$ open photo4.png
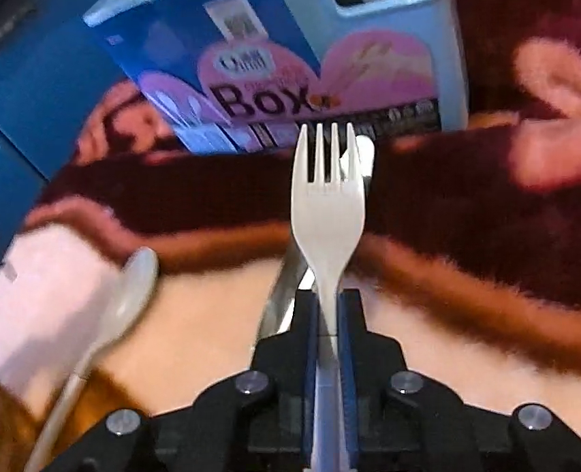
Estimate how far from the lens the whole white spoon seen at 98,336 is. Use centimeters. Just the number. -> 20.4
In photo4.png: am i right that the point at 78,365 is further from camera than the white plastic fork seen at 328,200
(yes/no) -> yes
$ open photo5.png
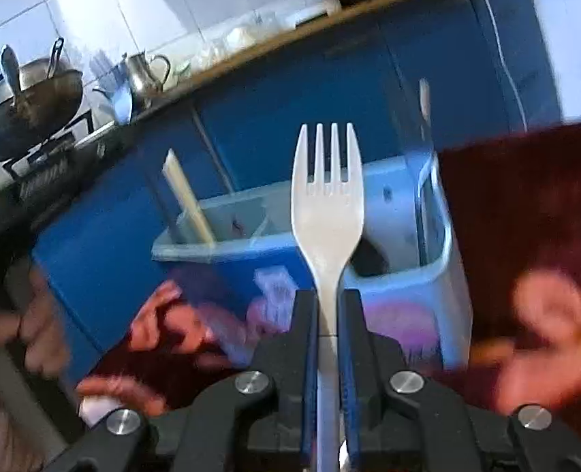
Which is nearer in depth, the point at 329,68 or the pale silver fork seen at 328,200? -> pale silver fork seen at 328,200
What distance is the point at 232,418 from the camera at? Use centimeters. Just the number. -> 7.2
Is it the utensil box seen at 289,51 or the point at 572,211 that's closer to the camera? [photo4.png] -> point at 572,211
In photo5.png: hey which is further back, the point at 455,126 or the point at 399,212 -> point at 455,126
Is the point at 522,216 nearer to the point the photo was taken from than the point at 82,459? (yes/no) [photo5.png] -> no
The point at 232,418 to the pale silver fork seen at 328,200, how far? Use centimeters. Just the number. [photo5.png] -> 9.4
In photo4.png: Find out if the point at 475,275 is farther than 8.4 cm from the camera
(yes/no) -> yes
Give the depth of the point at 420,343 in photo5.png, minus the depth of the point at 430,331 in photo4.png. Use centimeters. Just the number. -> 8.6
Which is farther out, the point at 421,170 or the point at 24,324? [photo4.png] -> point at 24,324
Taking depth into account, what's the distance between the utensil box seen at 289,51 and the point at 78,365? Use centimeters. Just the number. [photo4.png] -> 18.9
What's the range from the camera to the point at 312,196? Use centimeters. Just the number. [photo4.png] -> 15.1
